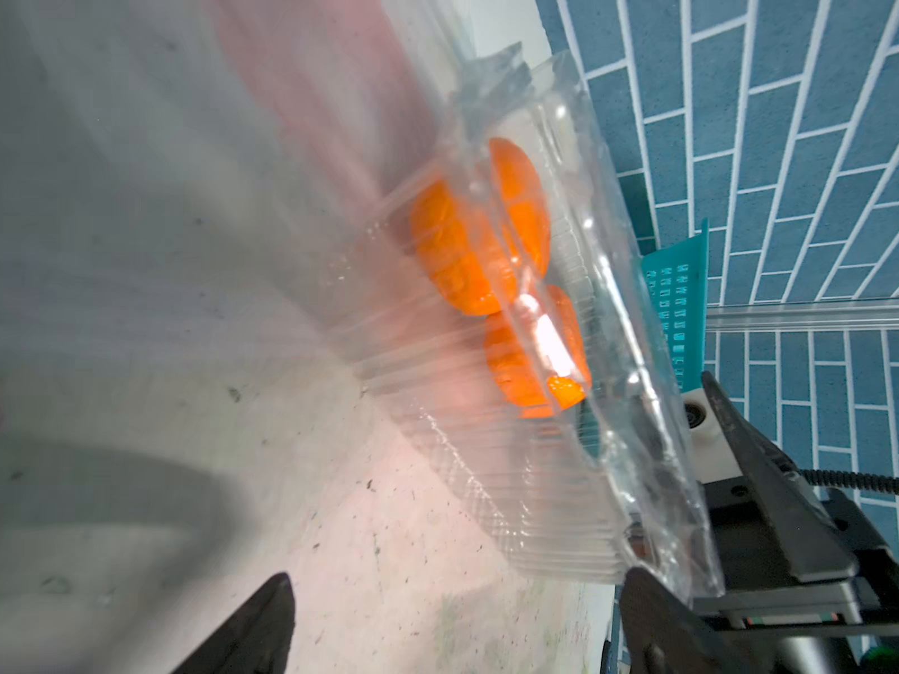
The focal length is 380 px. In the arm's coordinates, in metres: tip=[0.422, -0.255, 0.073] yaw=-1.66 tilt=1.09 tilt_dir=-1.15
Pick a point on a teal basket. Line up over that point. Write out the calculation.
Teal basket: at (675, 268)
Where the gripper would land: (314, 523)
Error right in the picture ≈ 0.347 m
Error up in the picture ≈ 0.127 m
Picture right, in the arm's axes = (cos(yaw), sin(yaw)) = (cos(-1.66), sin(-1.66)) = (-0.089, -0.996)
Picture up, in the arm's axes = (-sin(yaw), cos(yaw)) = (0.996, -0.089)
Move = error right * picture right + error up * picture up = 0.347 * (-0.089, -0.996) + 0.127 * (0.996, -0.089) = (0.096, -0.357) m
Target = tip + move = (0.422, -0.255) + (0.096, -0.357) = (0.518, -0.612) m
Distance to move = sqrt(0.096^2 + (-0.357)^2) = 0.370 m
Already lined up (within 0.02 m)? 0.370 >= 0.02, so no
